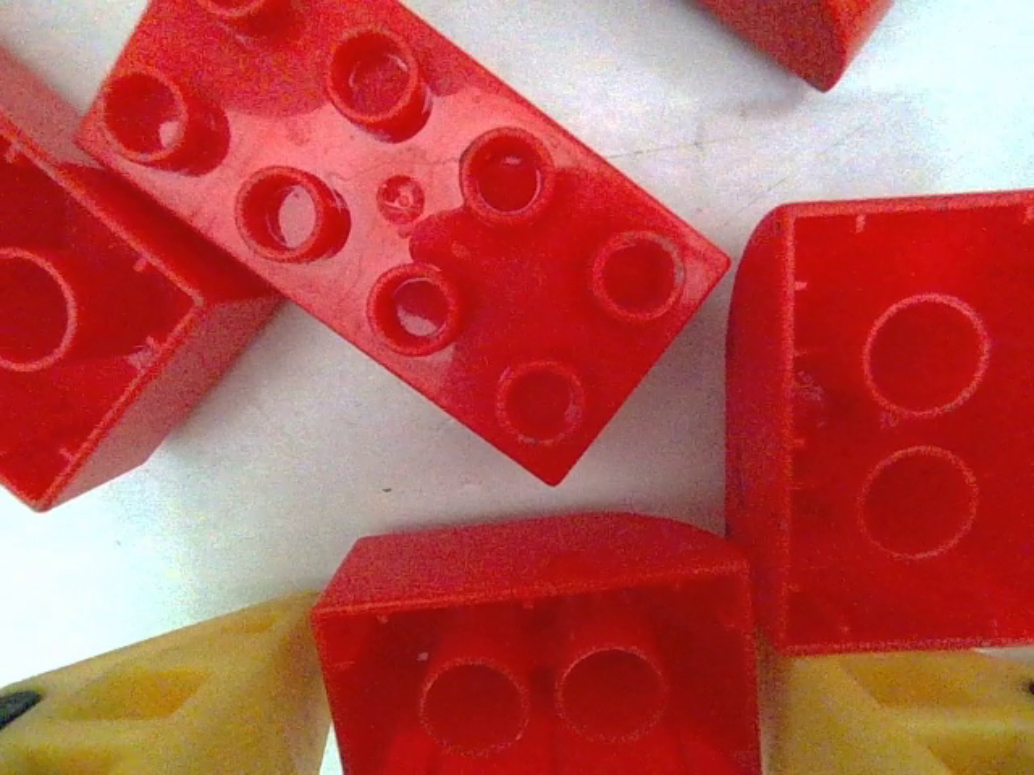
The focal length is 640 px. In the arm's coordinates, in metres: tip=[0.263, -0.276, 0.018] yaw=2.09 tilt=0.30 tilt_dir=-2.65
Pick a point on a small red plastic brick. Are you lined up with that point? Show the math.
Small red plastic brick: pixel (320, 136)
Where the gripper would land: (528, 622)
Error right in the image: about -0.022 m
Error up in the image: about 0.064 m
Image right, in the arm's axes = (cos(yaw), sin(yaw)) = (cos(2.09), sin(2.09)) = (-0.496, 0.868)
Image up, in the arm's axes = (-sin(yaw), cos(yaw)) = (-0.868, -0.496)
Move = error right * image right + error up * image up = -0.022 * (-0.496, 0.868) + 0.064 * (-0.868, -0.496) = (-0.045, -0.051) m
Goal = tip + move = (0.263, -0.276) + (-0.045, -0.051) = (0.218, -0.327) m
Length of the move = sqrt((-0.045)^2 + (-0.051)^2) = 0.068 m
Lined up (within 0.02 m)? 0.068 >= 0.02, so no
